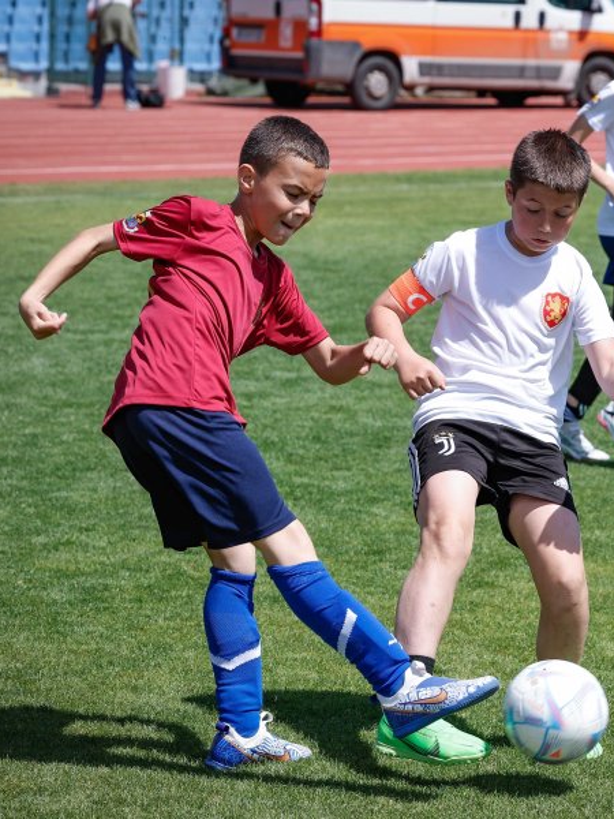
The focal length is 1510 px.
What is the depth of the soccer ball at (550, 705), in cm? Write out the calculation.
Endpoints: (503, 711), (609, 711)
Real size ~ 27.6 cm
Size in pixels = 609 - 503 = 106 px
Distance from the camera = focal length * real size / size in pixels = 1510 * 27.6 / 106 = 393.2 cm
